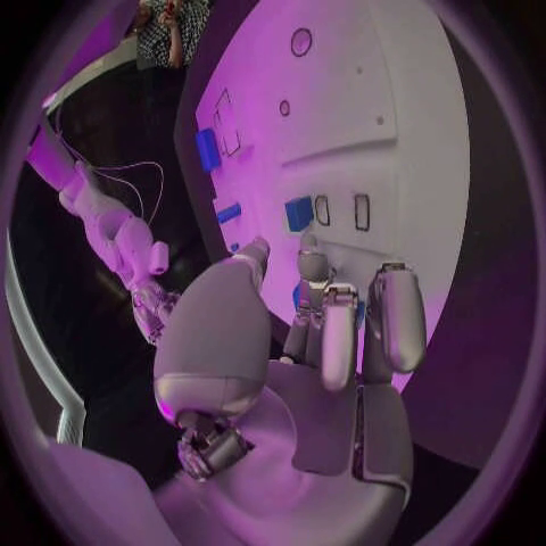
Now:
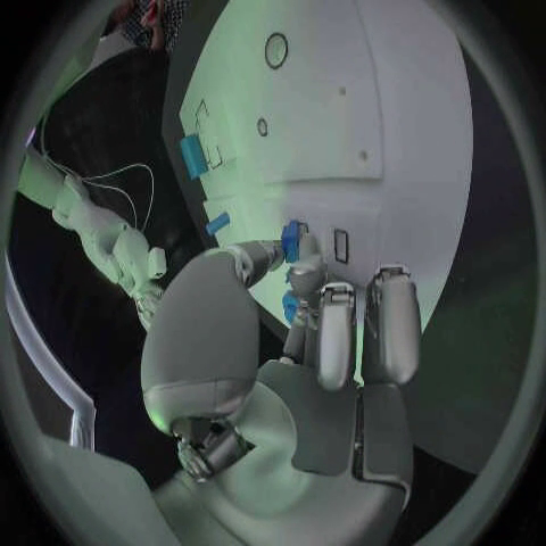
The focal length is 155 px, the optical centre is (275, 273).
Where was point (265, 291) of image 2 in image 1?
[273, 291]
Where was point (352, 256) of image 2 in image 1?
[372, 222]
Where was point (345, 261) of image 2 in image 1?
[366, 228]
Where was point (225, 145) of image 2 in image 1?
[244, 130]
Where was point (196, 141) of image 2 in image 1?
[211, 135]
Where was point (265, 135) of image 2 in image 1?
[287, 115]
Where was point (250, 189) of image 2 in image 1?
[266, 173]
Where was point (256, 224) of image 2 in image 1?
[269, 210]
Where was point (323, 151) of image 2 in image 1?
[343, 122]
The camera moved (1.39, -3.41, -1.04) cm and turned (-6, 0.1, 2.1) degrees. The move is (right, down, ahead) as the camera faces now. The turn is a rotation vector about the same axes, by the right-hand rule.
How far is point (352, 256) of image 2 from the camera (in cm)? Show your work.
Same point in image 1: (372, 222)
Lens distortion: too large to triangulate
Estimated depth ~ 10.8 cm
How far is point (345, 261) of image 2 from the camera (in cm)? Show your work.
Same point in image 1: (366, 228)
Lens distortion: too large to triangulate
Estimated depth ~ 11.5 cm
